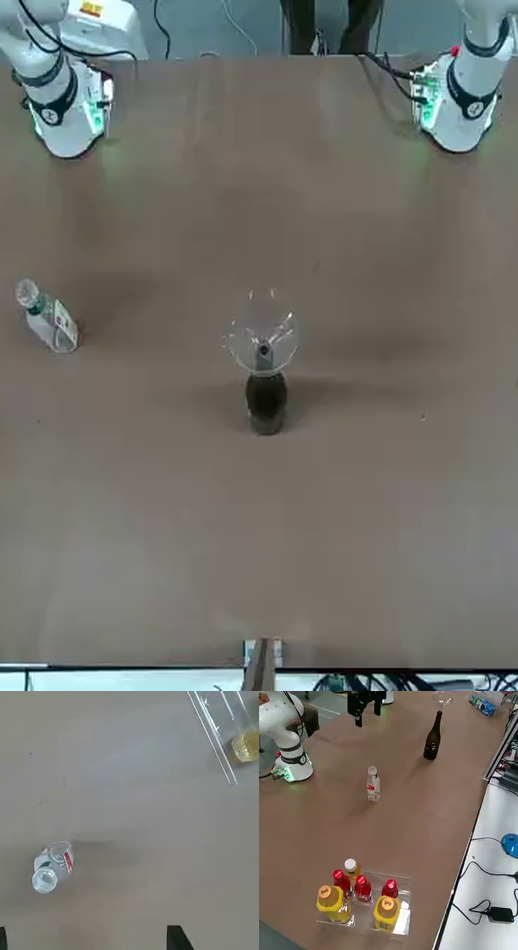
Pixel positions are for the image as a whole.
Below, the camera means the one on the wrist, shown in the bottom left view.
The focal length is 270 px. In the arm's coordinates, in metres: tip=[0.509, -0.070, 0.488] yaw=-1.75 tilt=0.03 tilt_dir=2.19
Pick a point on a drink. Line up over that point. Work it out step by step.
Drink: pixel (50, 869)
Where the gripper would land: (105, 827)
Gap right in the picture: about -0.089 m
Gap up in the picture: about -0.047 m
Picture right, in the arm's axes = (cos(yaw), sin(yaw)) = (cos(-1.75), sin(-1.75)) = (-0.178, -0.984)
Picture up, in the arm's axes = (-sin(yaw), cos(yaw)) = (0.984, -0.178)
Move = gap right * picture right + gap up * picture up = -0.089 * (-0.178, -0.984) + (-0.047) * (0.984, -0.178) = (-0.030, 0.096) m
New position = tip + move = (0.509, -0.070) + (-0.030, 0.096) = (0.479, 0.026) m
Distance to move = sqrt((-0.030)^2 + 0.096^2) = 0.101 m
Lined up already (within 0.02 m)? 0.101 >= 0.02, so no
